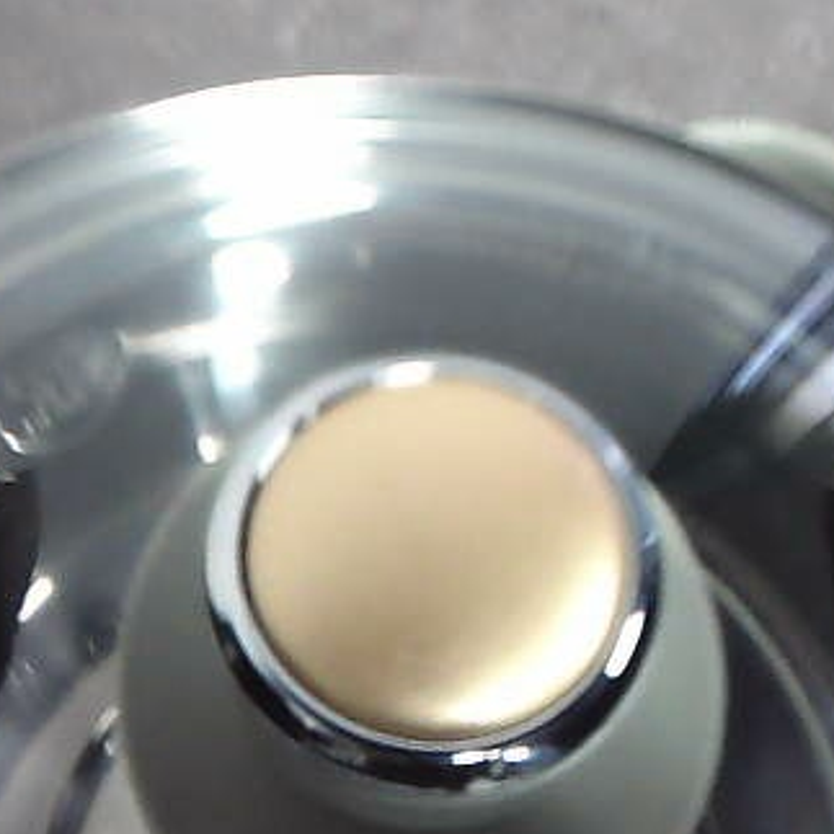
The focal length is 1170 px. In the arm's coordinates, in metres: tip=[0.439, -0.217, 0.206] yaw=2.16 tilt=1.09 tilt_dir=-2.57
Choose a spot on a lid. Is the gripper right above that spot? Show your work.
Lid: at (83, 329)
Where the gripper would land: (436, 501)
Offset right in the image ≈ -0.063 m
Offset up in the image ≈ 0.066 m
Image right, in the arm's axes = (cos(yaw), sin(yaw)) = (cos(2.16), sin(2.16)) = (-0.556, 0.831)
Image up, in the arm's axes = (-sin(yaw), cos(yaw)) = (-0.831, -0.556)
Move = offset right · image right + offset up · image up = -0.063 · (-0.556, 0.831) + 0.066 · (-0.831, -0.556) = (-0.020, -0.089) m
Goal = tip + move = (0.439, -0.217) + (-0.020, -0.089) = (0.419, -0.306) m
Length of the move = √((-0.020)² + (-0.089)²) = 0.091 m
Lined up (within 0.02 m)? 0.091 ≥ 0.02, so no
